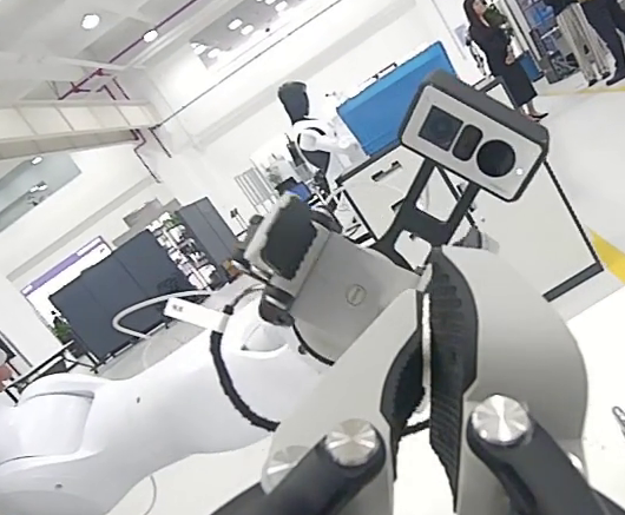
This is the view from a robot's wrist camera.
Relative to the camera, the spot at pixel 87,44 sits at a depth of 647 cm.
Given the spot at pixel 83,66 and the spot at pixel 609,475, the farther one from the lens is the spot at pixel 83,66.
The picture puts the spot at pixel 354,64 at a depth of 653 cm.
From where the picture was taken, the spot at pixel 567,278 is about 220 cm away.
The vector from the spot at pixel 26,113 to the spot at pixel 567,278 has a length of 622 cm.
Measured from the camera, the spot at pixel 26,113 is 652 cm away.
